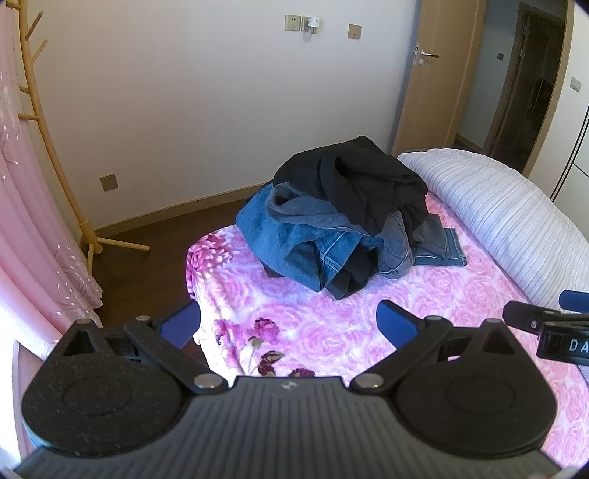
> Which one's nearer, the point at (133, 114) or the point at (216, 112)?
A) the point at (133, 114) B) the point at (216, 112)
A)
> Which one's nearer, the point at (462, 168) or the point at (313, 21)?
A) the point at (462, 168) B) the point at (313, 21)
A)
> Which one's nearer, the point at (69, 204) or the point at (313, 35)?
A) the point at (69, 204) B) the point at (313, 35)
A)
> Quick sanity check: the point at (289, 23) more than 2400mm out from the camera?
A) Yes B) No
B)
